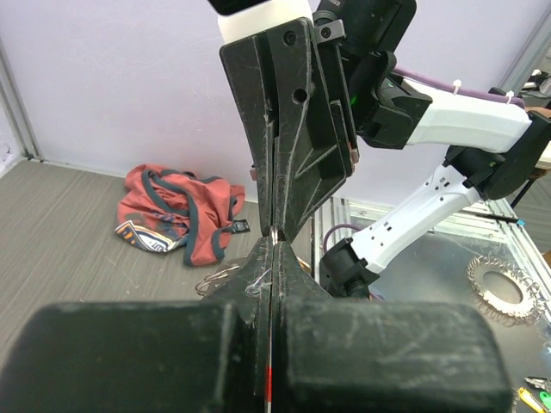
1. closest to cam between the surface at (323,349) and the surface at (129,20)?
The surface at (323,349).
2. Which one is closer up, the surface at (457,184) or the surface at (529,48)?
The surface at (457,184).
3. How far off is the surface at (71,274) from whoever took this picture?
59.9 cm.
